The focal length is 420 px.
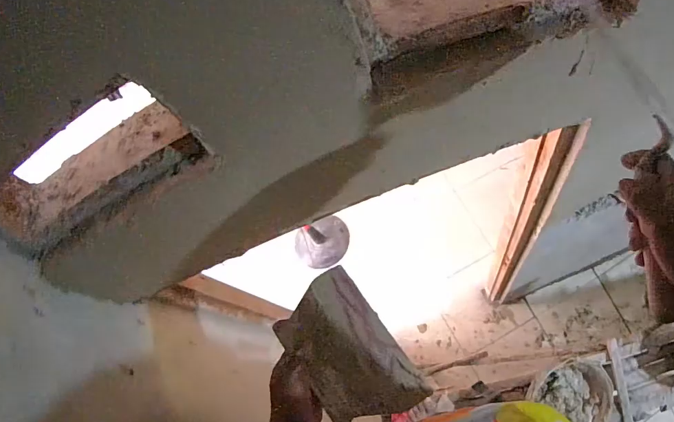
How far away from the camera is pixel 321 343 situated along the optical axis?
52.2 centimetres

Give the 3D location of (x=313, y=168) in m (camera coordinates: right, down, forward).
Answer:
(-0.028, -0.051, 0.510)

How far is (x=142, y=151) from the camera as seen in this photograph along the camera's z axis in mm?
454

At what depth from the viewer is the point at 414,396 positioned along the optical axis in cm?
50.5

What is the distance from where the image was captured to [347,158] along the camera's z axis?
20.20 inches

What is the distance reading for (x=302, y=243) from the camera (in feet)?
8.291

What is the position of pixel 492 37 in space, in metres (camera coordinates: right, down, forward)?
(0.162, -0.194, 0.412)

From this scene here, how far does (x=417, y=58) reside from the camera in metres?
0.422

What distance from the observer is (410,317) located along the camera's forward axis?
234.2 centimetres

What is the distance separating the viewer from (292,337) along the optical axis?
1.724ft

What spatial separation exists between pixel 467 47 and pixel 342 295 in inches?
13.98

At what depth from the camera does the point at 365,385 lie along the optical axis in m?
0.499

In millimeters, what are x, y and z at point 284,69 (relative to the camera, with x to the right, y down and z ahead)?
(-48, -123, 353)
